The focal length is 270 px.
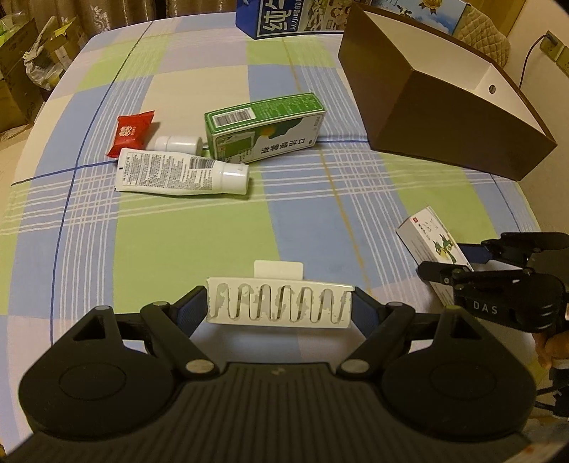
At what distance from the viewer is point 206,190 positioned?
0.235 m

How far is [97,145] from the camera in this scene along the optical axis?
25.9cm

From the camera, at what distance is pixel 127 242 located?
215 mm

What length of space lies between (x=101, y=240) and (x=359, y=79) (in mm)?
377

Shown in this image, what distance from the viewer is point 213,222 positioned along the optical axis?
23.5 centimetres

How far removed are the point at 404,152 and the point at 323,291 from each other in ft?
0.817

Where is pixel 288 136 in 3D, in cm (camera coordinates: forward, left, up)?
(25.8, -1.1, 9.0)

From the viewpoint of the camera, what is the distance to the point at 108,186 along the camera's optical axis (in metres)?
0.240

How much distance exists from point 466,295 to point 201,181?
237mm

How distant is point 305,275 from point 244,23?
1.565ft

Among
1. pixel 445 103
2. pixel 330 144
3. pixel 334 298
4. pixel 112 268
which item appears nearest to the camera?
pixel 334 298

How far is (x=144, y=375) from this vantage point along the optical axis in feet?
0.170

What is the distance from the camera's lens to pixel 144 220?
0.227m

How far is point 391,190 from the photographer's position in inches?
10.96

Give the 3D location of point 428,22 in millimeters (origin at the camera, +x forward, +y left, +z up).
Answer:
(382, -330, 447)

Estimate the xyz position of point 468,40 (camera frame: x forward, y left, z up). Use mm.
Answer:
(499, -585, 569)

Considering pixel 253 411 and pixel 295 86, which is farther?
pixel 295 86

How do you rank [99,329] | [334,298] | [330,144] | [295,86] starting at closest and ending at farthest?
1. [99,329]
2. [334,298]
3. [330,144]
4. [295,86]

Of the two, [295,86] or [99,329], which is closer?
[99,329]

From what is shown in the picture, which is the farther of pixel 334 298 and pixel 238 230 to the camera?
pixel 238 230

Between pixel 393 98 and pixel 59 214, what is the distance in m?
0.382

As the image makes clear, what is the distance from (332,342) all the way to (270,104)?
219 millimetres

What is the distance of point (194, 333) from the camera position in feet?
0.615
